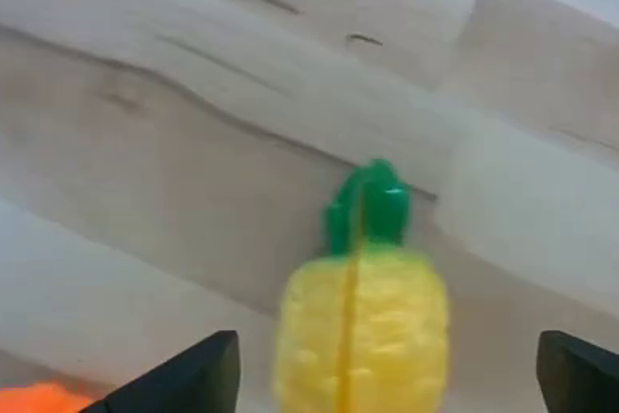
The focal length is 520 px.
**Seen from the camera, which direction should I sweep my arm to get from the small yellow toy pineapple at 362,340 over to the orange toy fruit at 13,412: left or right?
(A) left (B) right**
(A)

**If the small yellow toy pineapple at 362,340 were stacked directly on top of the orange toy fruit at 13,412, which way would the small yellow toy pineapple at 362,340 have to shift sideways in the image: left or right?
(A) left (B) right**
(A)

**With image rows numbered from the top starting at zero, is the row number of the orange toy fruit at 13,412 smaller than that of the small yellow toy pineapple at 362,340?
(A) yes (B) no**
(B)

